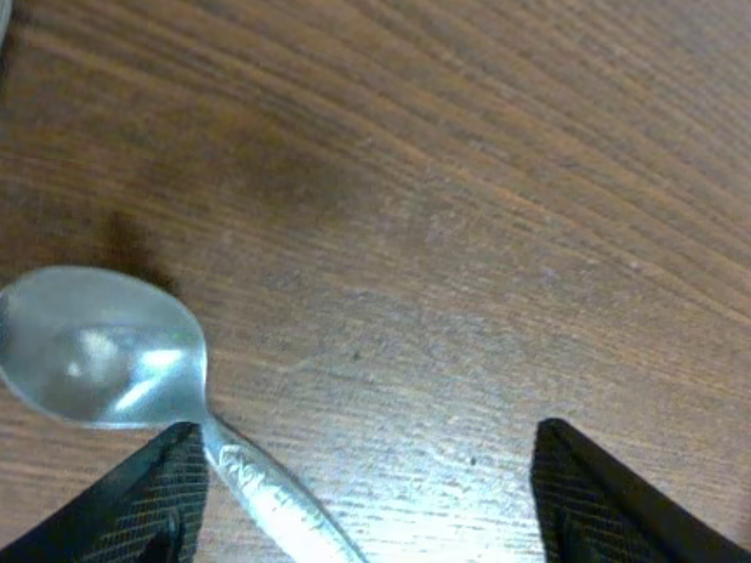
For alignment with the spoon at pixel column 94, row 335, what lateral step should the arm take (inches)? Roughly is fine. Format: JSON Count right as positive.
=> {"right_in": -2}
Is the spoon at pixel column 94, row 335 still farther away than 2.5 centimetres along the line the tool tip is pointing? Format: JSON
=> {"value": false}
